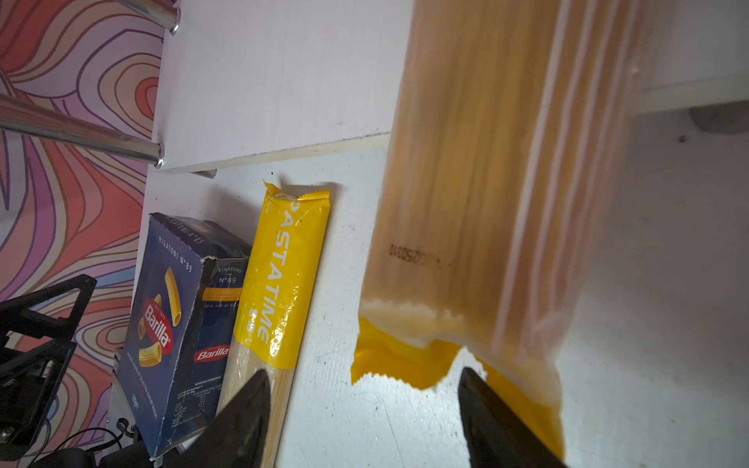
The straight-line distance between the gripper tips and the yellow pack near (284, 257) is 15.1 cm.
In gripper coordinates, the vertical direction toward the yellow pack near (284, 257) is down.
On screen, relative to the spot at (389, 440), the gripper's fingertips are higher.
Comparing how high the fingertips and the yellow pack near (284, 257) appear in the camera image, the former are lower.
